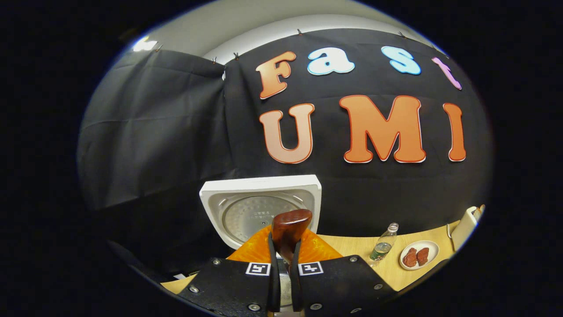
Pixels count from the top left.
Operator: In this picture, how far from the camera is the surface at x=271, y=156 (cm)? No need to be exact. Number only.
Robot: 72
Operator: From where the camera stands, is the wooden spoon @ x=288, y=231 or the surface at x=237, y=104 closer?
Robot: wooden spoon @ x=288, y=231
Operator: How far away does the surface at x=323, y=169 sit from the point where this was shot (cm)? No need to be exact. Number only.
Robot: 58
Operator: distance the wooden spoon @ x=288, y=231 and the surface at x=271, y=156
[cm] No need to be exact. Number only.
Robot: 64
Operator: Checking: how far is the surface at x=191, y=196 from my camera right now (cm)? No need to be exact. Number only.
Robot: 74
